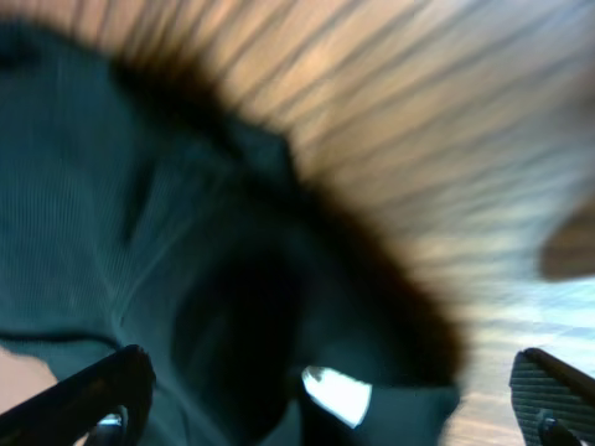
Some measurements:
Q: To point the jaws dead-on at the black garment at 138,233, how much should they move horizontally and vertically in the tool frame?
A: Left 2.5 inches, then up 0.5 inches.
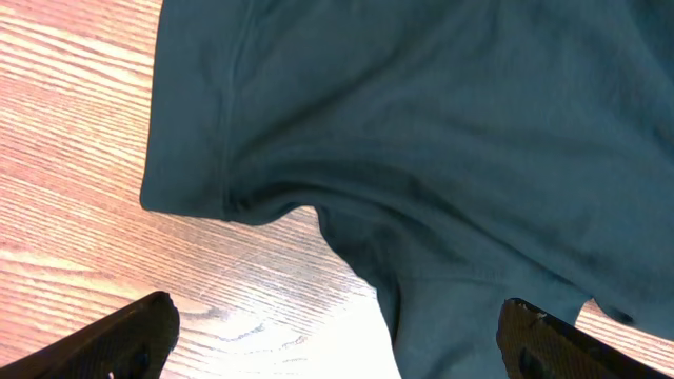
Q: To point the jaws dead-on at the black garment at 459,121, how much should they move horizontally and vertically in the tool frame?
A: Right 3.2 inches, then up 0.5 inches.
